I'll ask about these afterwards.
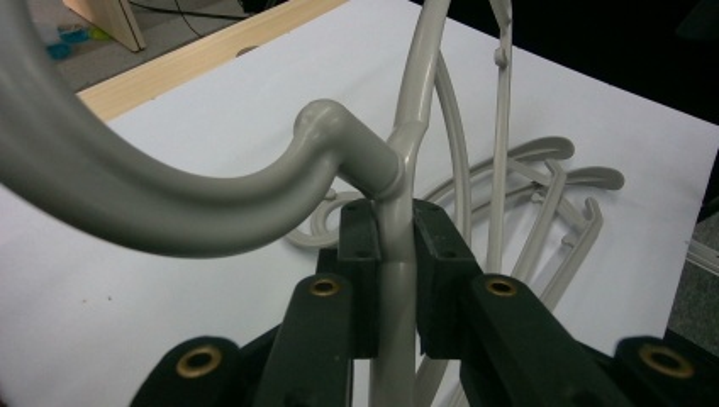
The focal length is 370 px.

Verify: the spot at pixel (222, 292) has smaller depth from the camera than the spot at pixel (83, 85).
yes

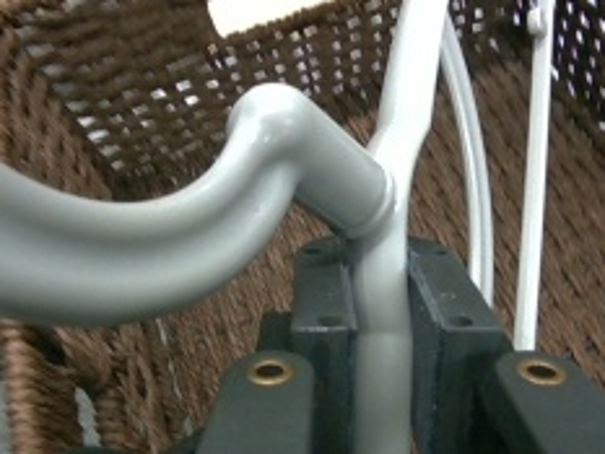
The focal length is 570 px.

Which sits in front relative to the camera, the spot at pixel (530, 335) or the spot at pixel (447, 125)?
The spot at pixel (530, 335) is in front.

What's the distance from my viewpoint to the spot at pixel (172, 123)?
Its depth is about 305 mm.

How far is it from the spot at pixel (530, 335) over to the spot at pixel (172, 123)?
The distance is about 207 mm.

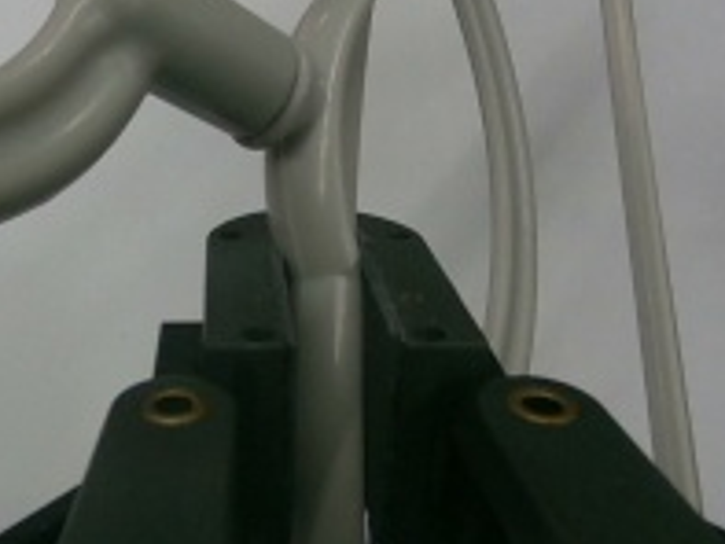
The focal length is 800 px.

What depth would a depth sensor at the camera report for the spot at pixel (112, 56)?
Close to 65 mm.

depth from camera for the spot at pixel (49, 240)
It's 274 mm away.

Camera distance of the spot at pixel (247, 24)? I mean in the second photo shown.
I'd say 278 mm.

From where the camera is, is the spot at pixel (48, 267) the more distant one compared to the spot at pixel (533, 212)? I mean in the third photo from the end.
no

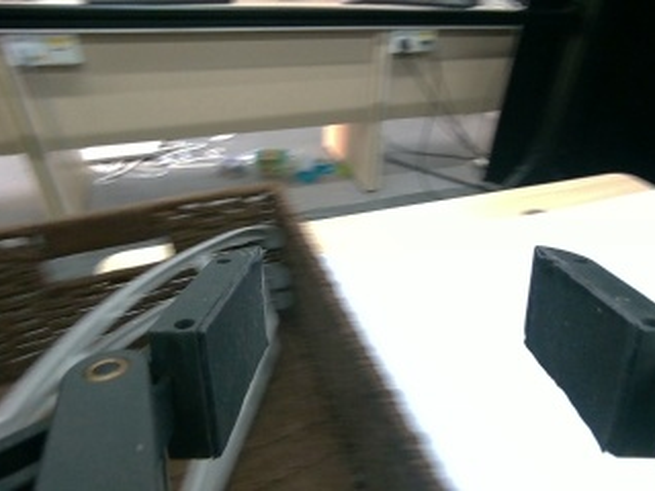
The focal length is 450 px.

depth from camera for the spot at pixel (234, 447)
Roughly 296 mm.

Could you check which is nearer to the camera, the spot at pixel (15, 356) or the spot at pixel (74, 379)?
It looks like the spot at pixel (74, 379) is nearer.

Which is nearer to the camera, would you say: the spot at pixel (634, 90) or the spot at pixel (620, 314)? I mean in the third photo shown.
The spot at pixel (620, 314), it seems.

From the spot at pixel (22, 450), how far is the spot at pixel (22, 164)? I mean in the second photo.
Just about 104 mm.

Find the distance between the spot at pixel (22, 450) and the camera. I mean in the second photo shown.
Maybe 143 mm.

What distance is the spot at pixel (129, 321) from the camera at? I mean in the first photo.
Its depth is about 254 mm.

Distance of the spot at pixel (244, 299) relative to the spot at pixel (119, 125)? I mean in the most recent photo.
Around 1682 mm.

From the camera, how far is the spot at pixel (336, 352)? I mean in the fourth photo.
Depth: 263 mm.

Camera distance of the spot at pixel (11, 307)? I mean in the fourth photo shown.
It's roughly 334 mm from the lens.

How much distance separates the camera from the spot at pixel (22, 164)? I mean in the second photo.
Roughly 204 mm.

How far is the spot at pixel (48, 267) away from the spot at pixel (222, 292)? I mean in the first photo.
Somewhere around 134 mm.

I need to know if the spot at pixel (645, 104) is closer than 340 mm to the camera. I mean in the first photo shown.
no

